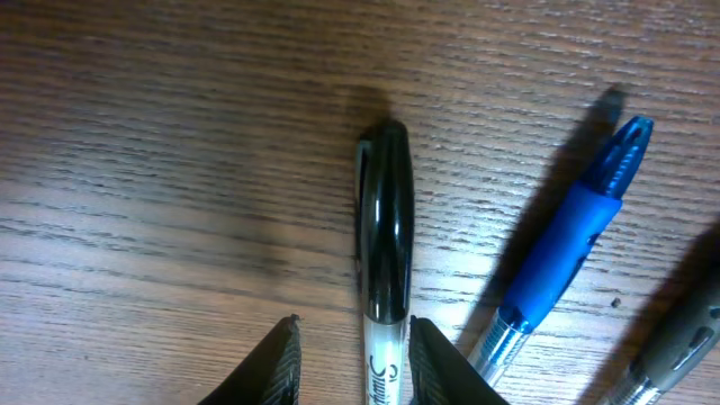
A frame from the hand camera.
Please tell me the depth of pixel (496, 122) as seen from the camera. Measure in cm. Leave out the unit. 8.3
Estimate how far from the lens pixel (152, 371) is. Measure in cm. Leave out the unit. 12.8
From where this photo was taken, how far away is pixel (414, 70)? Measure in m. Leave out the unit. 0.079
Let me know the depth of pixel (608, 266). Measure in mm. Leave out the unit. 100
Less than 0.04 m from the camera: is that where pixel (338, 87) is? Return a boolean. false
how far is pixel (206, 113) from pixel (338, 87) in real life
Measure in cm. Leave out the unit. 3.1
